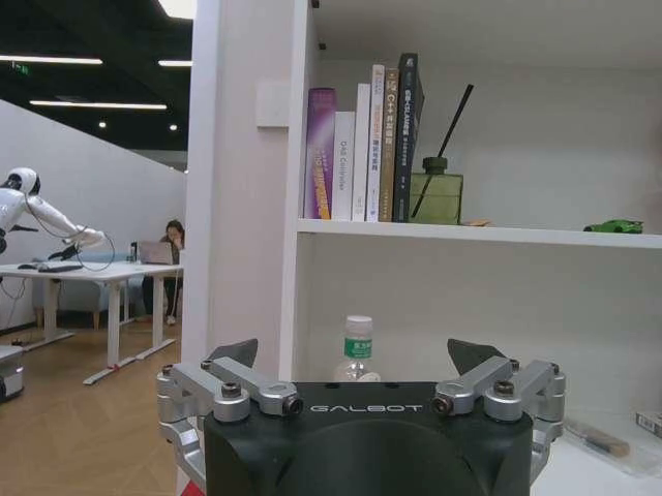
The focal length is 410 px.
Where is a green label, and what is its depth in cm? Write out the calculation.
Location: (357, 348)
Opposite edges: (344, 348), (371, 348)
Size in the image = 371 - 344 = 27 px
Real size ≈ 4.0 cm
Distance from the camera = focal length · real size / size in the image = 410 · 4.0 / 27 = 60.7 cm
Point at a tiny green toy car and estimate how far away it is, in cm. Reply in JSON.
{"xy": [619, 224], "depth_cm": 61.3}
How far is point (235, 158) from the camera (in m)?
0.816
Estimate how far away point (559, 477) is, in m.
0.562
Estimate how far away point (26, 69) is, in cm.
573.6
